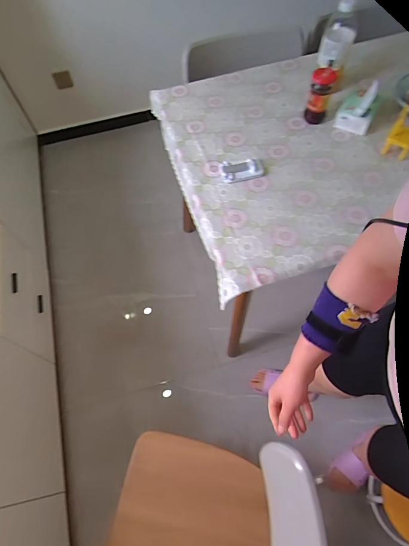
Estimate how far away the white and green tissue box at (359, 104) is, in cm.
96.1
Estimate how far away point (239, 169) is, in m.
0.912
